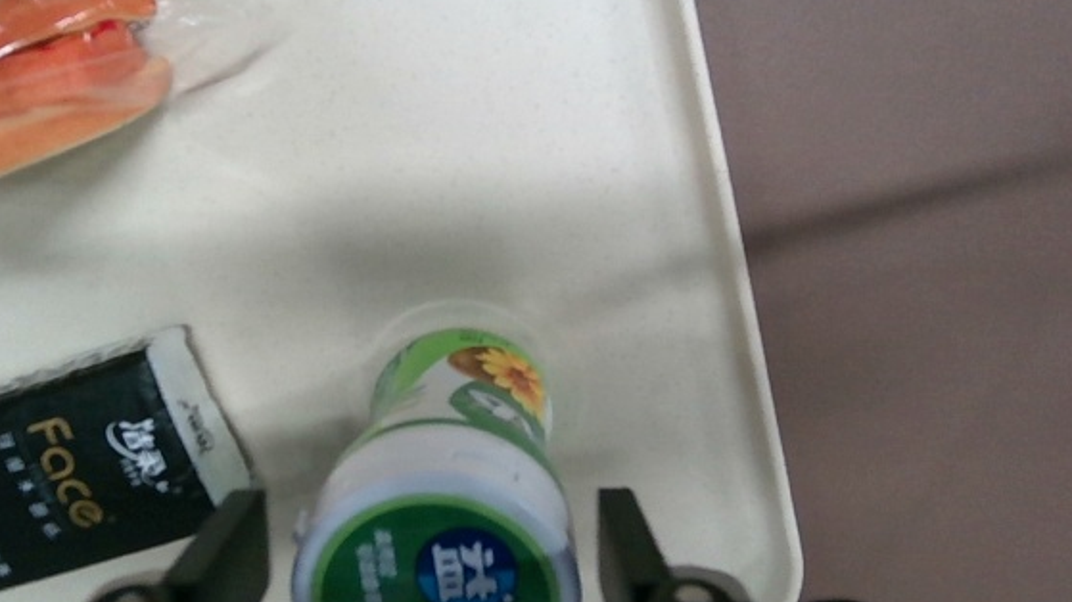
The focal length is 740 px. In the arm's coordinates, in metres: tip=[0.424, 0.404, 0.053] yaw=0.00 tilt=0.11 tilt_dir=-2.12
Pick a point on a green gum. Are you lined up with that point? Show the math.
Green gum: at (438, 533)
Spot straight below the gripper: (437, 509)
Offset right in the image ≈ 0.003 m
Offset up in the image ≈ 0.009 m, after correcting for the viewing angle (in raw pixels, the point is below the landing spot)
Image right, in the arm's axes = (cos(yaw), sin(yaw)) = (cos(0.00), sin(0.00)) = (1.000, 0.000)
Image up, in the arm's axes = (-sin(yaw), cos(yaw)) = (0.000, 1.000)
Move = offset right × image right + offset up × image up = 0.003 × (1.000, 0.000) + 0.009 × (0.000, 1.000) = (0.003, 0.009) m
Target = tip + move = (0.424, 0.404) + (0.003, 0.009) = (0.427, 0.413) m
Distance to move = √(0.003² + 0.009²) = 0.009 m
Lined up (within 0.02 m)? 0.009 < 0.02, so yes
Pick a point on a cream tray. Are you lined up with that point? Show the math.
Cream tray: at (495, 85)
Spot straight below the gripper: (437, 509)
Offset right in the image ≈ 0.010 m
Offset up in the image ≈ 0.086 m
Image right, in the arm's axes = (cos(yaw), sin(yaw)) = (cos(0.00), sin(0.00)) = (1.000, 0.000)
Image up, in the arm's axes = (-sin(yaw), cos(yaw)) = (0.000, 1.000)
Move = offset right × image right + offset up × image up = 0.010 × (1.000, 0.000) + 0.086 × (0.000, 1.000) = (0.010, 0.086) m
Target = tip + move = (0.424, 0.404) + (0.010, 0.086) = (0.434, 0.490) m
Distance to move = √(0.010² + 0.086²) = 0.087 m
Lined up (within 0.02 m)? 0.087 ≥ 0.02, so no
